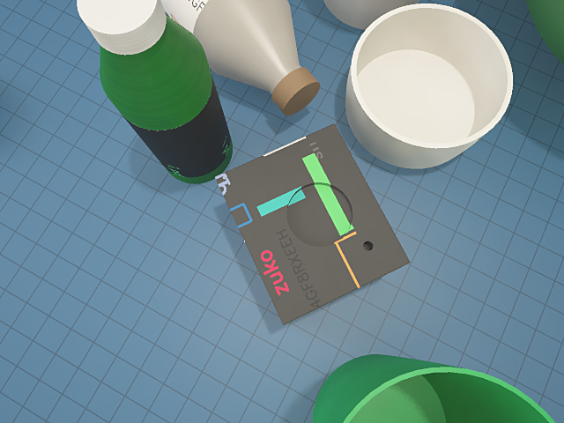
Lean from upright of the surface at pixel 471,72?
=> Around 5°
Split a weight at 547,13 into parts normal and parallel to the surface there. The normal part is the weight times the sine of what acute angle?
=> Around 19°
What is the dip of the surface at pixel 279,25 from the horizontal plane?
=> Around 42°
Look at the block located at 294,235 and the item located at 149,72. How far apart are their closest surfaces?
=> Around 0.8 inches
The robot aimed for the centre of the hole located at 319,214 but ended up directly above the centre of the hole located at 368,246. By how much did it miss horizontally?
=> Around 1.2 inches
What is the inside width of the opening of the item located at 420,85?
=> Around 3.7 inches
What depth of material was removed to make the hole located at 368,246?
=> Around 0.4 inches
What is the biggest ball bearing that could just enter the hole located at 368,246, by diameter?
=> Around 0.2 inches
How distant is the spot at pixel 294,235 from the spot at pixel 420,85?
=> Around 6.4 inches
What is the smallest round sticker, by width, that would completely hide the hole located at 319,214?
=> Around 1.4 inches
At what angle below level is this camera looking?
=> Around 77°
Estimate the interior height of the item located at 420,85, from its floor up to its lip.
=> Around 1.7 inches
